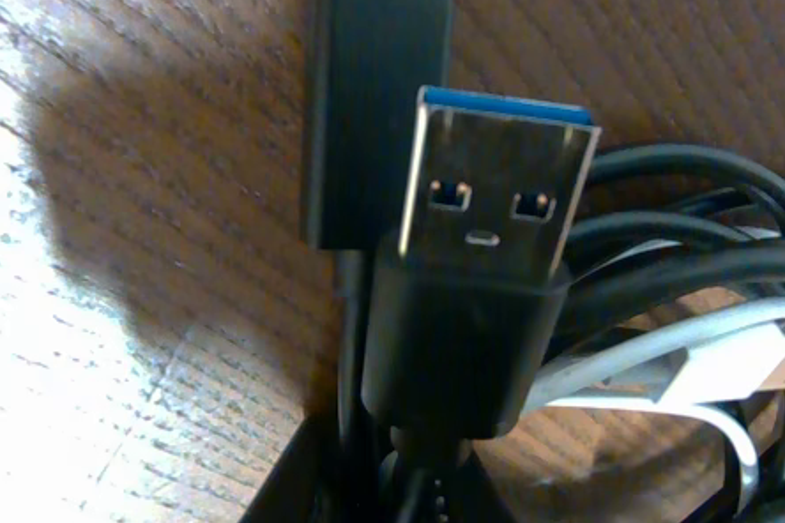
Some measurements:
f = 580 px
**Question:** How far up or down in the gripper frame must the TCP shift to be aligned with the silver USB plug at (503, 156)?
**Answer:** up: 0.06 m

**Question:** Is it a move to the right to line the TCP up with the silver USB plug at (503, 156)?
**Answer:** yep

